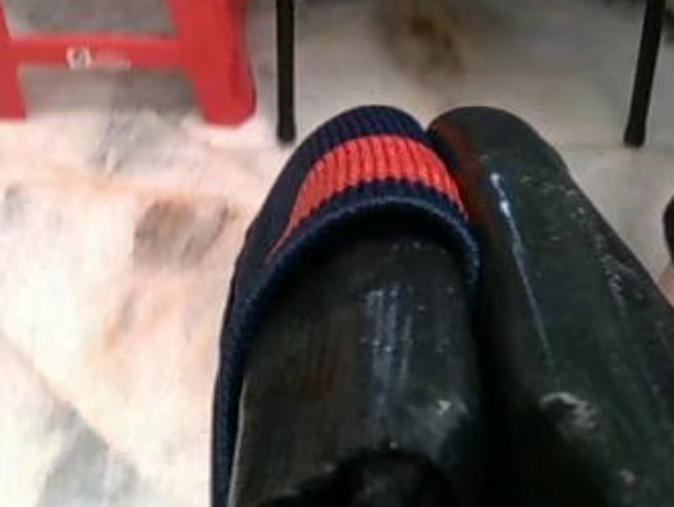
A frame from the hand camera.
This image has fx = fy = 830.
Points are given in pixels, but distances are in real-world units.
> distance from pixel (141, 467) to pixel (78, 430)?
Around 3.0 inches.
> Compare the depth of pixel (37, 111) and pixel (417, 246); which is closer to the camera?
Pixel (417, 246).
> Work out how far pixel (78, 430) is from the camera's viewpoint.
Around 32.5 inches.
